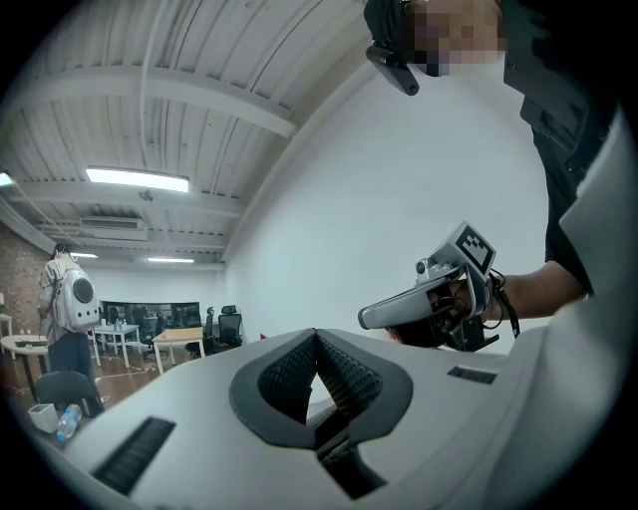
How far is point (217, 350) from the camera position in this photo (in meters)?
2.150

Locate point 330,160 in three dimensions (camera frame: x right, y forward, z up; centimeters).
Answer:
(11.6, 110.6, 73.5)

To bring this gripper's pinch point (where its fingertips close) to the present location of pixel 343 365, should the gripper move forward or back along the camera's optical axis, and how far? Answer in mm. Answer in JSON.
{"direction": "back", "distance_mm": 39}

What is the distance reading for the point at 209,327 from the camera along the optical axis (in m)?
2.408

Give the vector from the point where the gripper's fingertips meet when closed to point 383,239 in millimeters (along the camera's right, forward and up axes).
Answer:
(364, 678, 119)

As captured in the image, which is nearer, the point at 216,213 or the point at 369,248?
the point at 369,248

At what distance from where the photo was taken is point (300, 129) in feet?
3.951

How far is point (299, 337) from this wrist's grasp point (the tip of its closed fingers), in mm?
27

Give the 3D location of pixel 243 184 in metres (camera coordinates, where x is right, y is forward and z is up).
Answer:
(-1.156, 2.154, 1.068)

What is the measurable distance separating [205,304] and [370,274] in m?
4.998

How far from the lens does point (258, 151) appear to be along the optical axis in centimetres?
166.6

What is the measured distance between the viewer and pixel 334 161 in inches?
42.29

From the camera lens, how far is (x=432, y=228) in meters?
0.604

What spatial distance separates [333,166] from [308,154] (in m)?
0.426

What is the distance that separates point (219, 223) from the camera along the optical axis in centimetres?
305.2

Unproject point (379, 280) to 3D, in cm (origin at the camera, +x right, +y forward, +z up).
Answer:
(35.0, 78.8, -16.2)

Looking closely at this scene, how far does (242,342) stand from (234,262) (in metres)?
1.661

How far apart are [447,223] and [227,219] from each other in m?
3.552

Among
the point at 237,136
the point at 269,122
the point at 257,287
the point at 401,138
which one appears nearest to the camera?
the point at 401,138

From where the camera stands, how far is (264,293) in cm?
182.4

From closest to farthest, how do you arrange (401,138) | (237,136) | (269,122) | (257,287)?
(401,138) < (269,122) < (237,136) < (257,287)

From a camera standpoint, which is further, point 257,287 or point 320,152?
point 257,287

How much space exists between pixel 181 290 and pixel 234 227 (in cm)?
289.2

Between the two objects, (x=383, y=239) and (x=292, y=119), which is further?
(x=292, y=119)

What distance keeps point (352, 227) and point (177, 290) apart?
5.097 m

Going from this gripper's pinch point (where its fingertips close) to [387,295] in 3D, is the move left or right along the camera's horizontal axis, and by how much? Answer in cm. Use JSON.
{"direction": "right", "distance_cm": 37.4}

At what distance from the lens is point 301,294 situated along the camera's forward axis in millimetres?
1277
